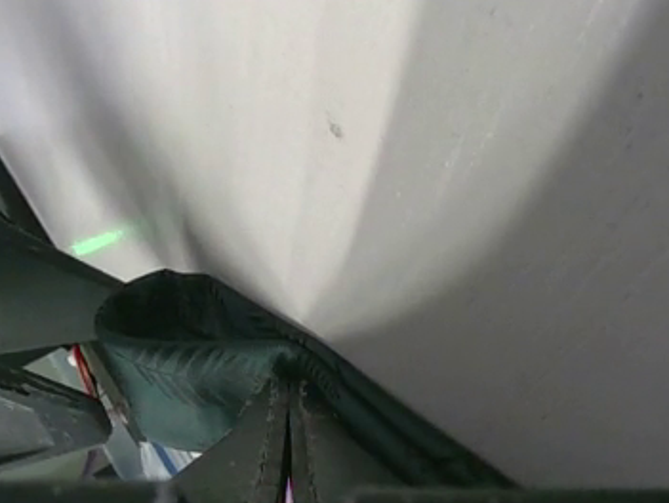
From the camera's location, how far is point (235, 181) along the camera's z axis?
150 mm

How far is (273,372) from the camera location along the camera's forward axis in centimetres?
15.3

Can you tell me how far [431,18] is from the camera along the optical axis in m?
0.08

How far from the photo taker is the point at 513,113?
0.08 m

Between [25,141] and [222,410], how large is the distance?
0.23 metres

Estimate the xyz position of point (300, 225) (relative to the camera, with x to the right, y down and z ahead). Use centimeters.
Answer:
(-0.7, -0.4, 13.4)

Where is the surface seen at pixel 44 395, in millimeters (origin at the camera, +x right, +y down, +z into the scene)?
(-70, 35, 174)

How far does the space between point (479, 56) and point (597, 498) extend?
2.04 inches

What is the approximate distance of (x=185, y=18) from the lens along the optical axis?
0.13 m

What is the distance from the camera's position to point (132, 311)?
0.18 meters

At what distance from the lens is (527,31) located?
0.07m

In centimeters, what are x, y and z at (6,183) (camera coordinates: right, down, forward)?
(-19.6, -3.9, 43.5)

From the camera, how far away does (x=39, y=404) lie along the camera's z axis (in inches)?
6.83

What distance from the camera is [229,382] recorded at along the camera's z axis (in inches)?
6.46

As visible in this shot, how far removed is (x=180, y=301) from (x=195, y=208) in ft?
0.08
